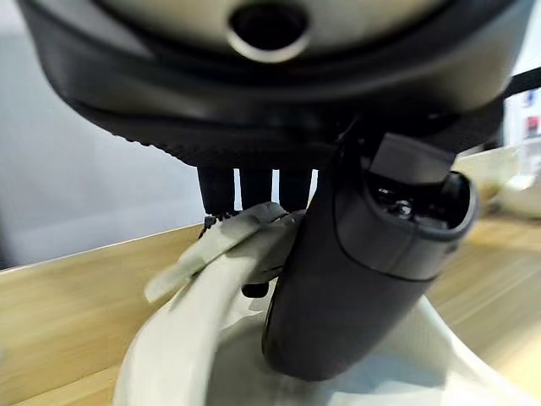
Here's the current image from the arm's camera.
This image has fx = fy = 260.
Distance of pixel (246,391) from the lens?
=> 11.7cm
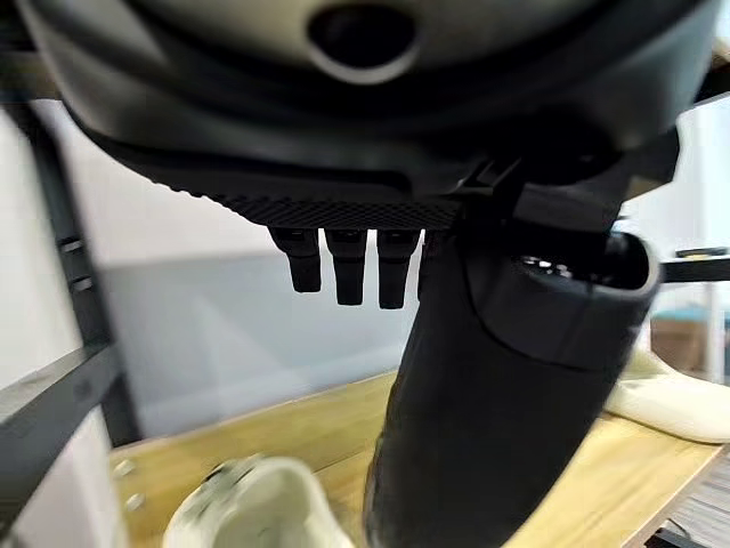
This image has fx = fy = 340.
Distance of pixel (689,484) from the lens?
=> 26.9cm
